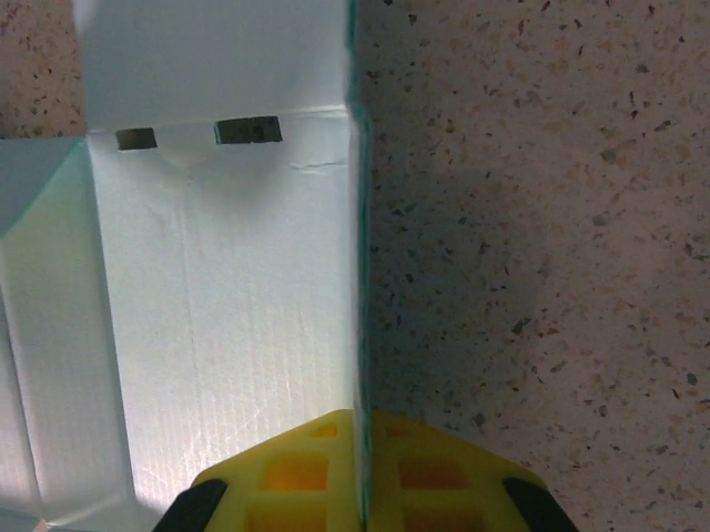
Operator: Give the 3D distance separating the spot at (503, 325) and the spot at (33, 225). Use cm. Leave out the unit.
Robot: 15.1
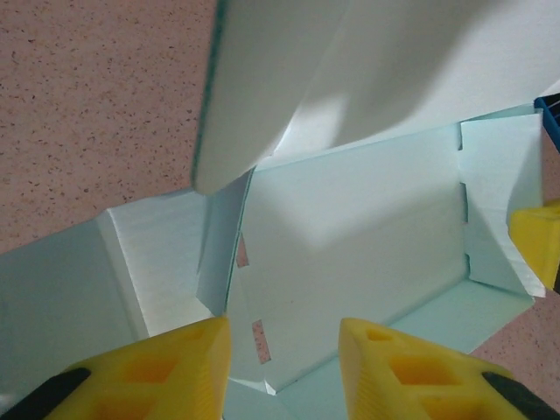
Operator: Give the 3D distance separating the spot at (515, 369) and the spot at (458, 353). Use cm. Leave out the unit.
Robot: 37.0
